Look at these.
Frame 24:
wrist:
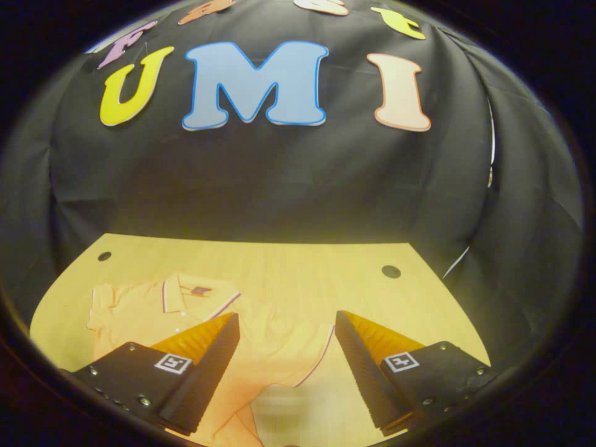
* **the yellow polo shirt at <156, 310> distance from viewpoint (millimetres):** 281
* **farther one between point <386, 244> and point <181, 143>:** point <386, 244>
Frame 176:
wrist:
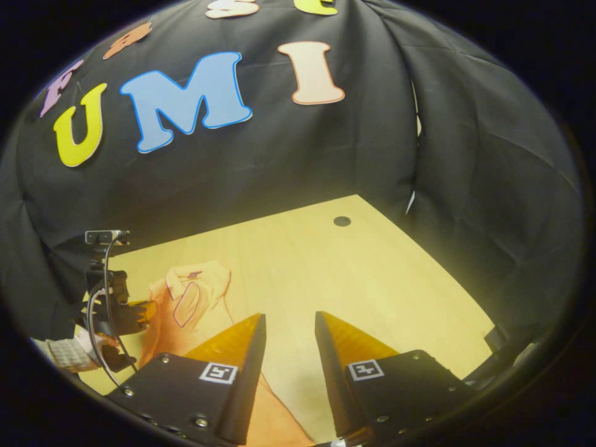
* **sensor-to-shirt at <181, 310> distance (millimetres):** 334
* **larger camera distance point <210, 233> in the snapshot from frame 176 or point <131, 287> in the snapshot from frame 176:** point <210, 233> in the snapshot from frame 176
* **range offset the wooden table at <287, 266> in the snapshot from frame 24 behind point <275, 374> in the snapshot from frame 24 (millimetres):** 261
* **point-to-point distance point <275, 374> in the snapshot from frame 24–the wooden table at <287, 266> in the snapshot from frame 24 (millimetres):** 289
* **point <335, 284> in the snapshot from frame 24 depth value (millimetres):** 408
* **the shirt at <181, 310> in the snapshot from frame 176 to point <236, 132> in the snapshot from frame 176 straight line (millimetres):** 550
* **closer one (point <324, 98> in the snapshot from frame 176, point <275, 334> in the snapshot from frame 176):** point <275, 334> in the snapshot from frame 176
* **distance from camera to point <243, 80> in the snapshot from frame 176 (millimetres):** 421
